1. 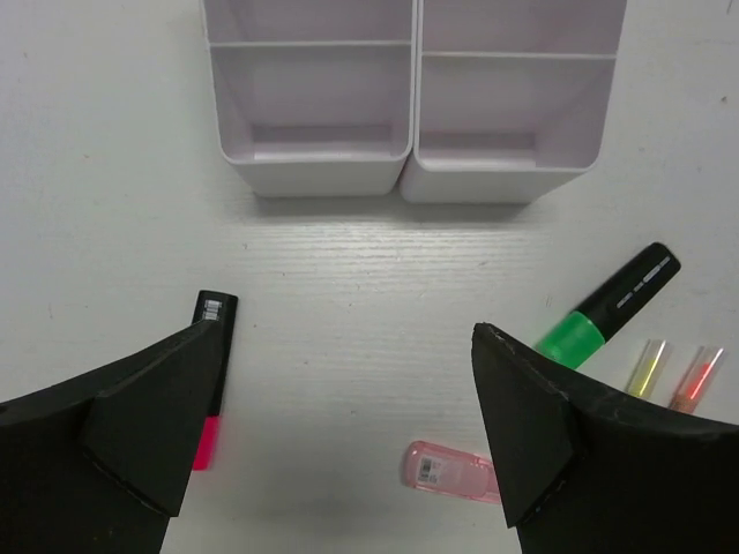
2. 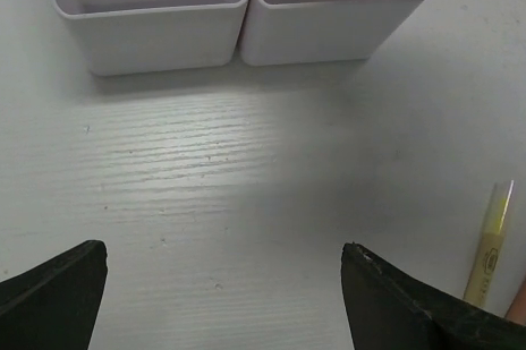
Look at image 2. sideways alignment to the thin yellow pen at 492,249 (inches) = right by 6.6
